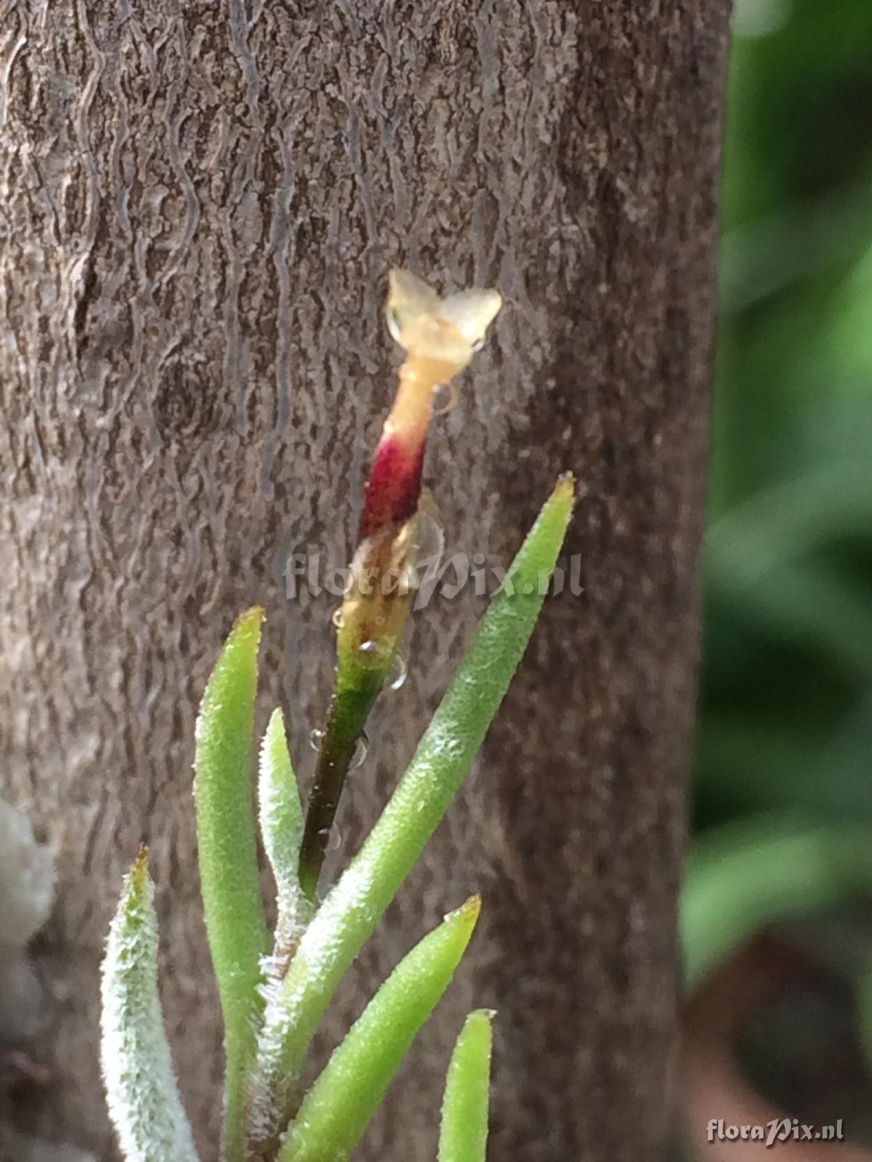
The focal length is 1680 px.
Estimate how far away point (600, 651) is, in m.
0.069
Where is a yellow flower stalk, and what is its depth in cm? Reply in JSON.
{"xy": [388, 531], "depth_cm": 5.0}
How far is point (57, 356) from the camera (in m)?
0.063
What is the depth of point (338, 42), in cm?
5.8
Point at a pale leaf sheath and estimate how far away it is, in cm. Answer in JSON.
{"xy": [281, 838], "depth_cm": 5.7}
